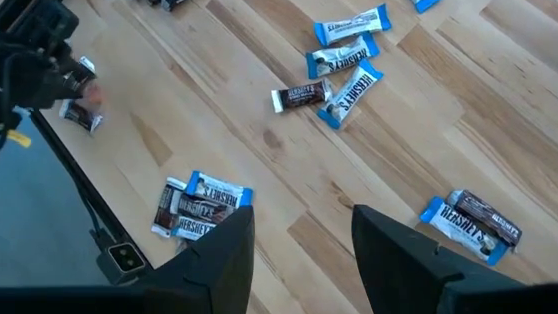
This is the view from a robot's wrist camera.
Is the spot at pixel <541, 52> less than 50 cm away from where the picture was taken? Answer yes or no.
Yes
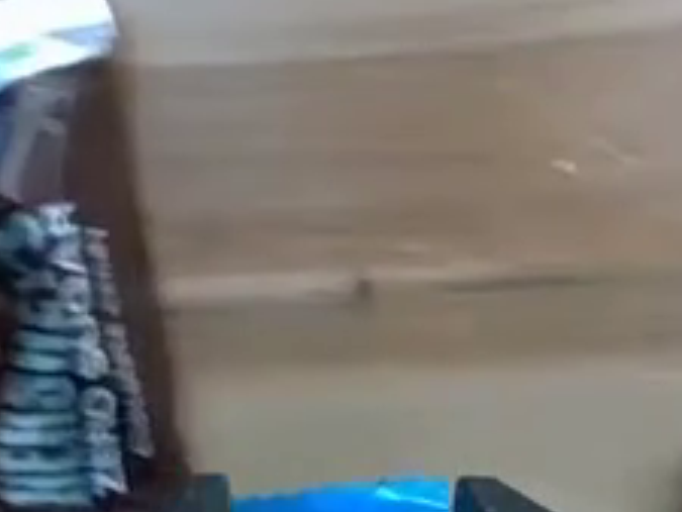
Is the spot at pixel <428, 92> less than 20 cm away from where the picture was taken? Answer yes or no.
Yes
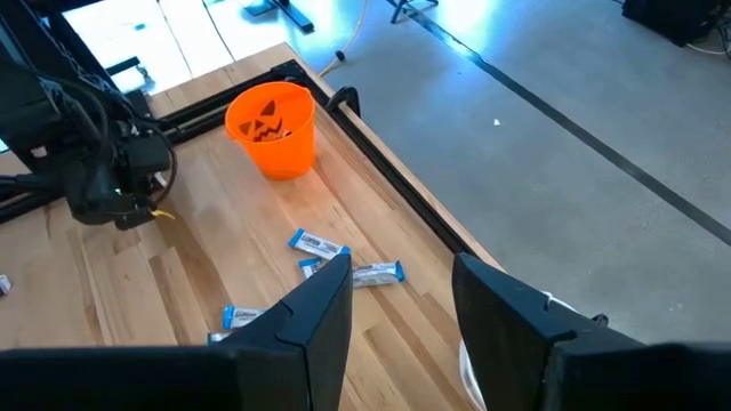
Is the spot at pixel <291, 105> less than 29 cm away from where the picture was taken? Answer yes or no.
No
